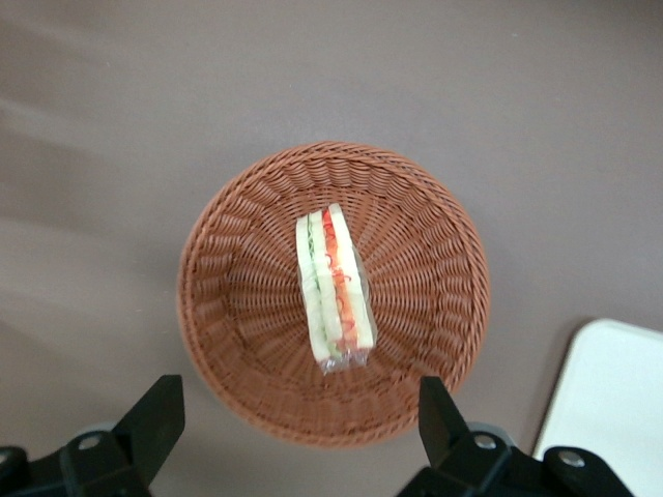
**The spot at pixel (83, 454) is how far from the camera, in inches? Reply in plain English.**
Looking through the camera, the spot at pixel (83, 454) is about 4 inches away.

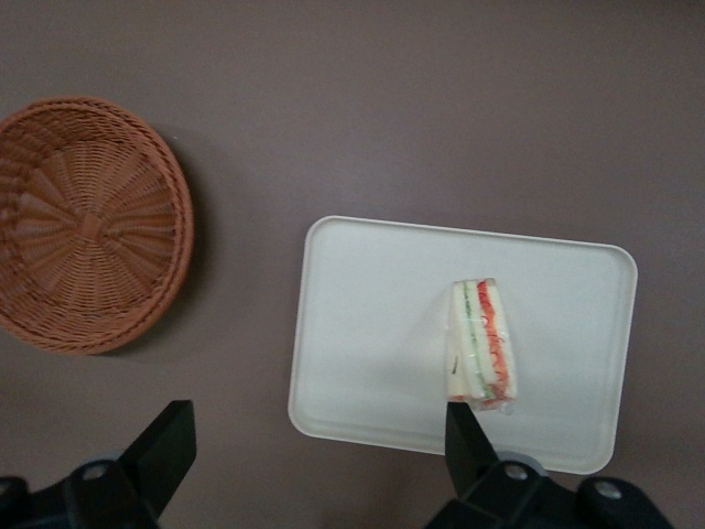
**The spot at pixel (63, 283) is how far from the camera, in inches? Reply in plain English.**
Looking through the camera, the spot at pixel (63, 283) is about 21 inches away.

